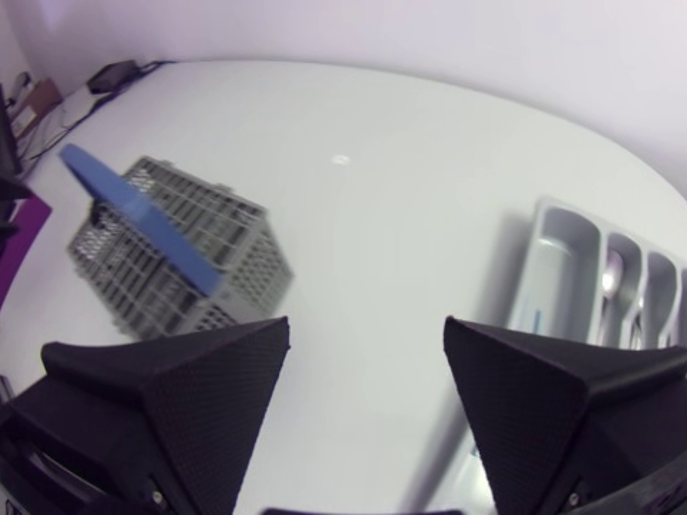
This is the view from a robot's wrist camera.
Between pixel [125, 243] and pixel [611, 108], the one that lies farther from the camera is pixel [611, 108].
The distance between the camera and pixel [272, 424] comes out to 28.0 cm.
The range from the camera to pixel [404, 162] is 42.3 cm.
Pixel [162, 208] has a depth from the camera of 27.3 cm.
The distance of pixel [501, 471] from pixel [272, 424] is about 26.3 cm.
